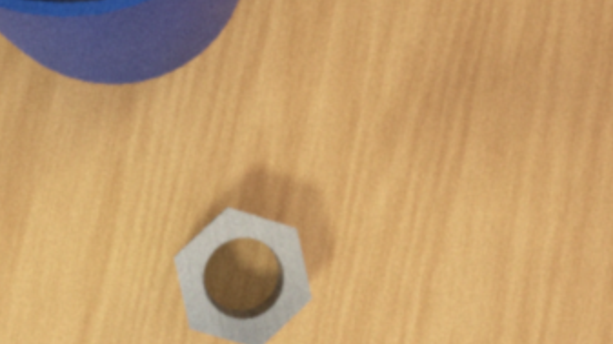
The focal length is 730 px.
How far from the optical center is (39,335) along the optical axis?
235mm

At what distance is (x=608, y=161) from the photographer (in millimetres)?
265

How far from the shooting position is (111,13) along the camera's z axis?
159 mm

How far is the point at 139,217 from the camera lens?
0.24 m

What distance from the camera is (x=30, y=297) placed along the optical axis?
9.27 inches

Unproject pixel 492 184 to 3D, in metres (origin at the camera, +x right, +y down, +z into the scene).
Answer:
(0.065, 0.004, 0.258)

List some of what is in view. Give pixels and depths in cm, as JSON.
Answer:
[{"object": "nut", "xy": [259, 315], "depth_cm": 22.5}]

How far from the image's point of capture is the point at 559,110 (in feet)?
0.86

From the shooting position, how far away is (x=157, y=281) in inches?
9.50

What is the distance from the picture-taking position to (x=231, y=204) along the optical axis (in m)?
0.25
